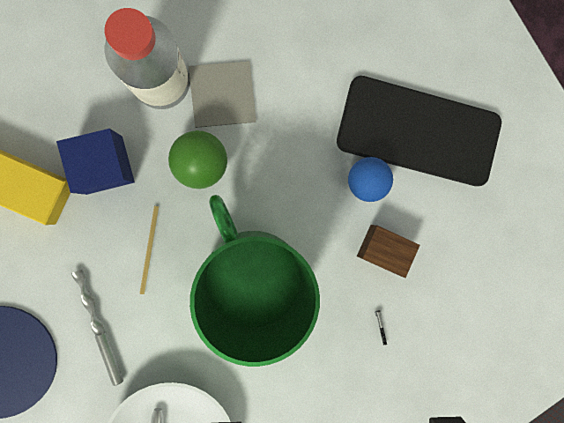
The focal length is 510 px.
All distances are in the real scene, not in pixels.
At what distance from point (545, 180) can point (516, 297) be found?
0.116m

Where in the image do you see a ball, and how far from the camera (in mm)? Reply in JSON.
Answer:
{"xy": [197, 159], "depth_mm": 408}

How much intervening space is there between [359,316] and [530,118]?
0.822ft

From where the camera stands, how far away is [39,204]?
42.2 centimetres

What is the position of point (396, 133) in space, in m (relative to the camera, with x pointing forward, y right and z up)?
(0.461, 0.105, 0.071)

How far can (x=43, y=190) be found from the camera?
0.422 m

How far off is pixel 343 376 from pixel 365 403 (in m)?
0.033

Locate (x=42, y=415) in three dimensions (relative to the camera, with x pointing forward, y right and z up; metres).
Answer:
(0.448, -0.209, -0.178)

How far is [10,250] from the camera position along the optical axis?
1.462ft

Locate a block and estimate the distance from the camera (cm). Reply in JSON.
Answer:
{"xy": [388, 250], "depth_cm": 44.4}

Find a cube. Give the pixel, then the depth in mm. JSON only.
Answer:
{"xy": [95, 161], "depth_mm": 409}

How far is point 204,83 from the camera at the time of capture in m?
0.454

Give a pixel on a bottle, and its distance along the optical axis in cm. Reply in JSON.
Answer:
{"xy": [145, 58], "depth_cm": 34.7}

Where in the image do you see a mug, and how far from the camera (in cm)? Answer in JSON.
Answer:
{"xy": [253, 295], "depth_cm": 45.6}

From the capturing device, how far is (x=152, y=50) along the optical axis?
0.347 m

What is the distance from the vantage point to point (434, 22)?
47.2 cm

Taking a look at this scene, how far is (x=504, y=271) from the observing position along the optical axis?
47.7 centimetres

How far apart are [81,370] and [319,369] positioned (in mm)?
211

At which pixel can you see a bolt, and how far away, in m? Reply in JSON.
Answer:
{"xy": [381, 326], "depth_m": 0.464}

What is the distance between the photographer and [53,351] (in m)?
0.444
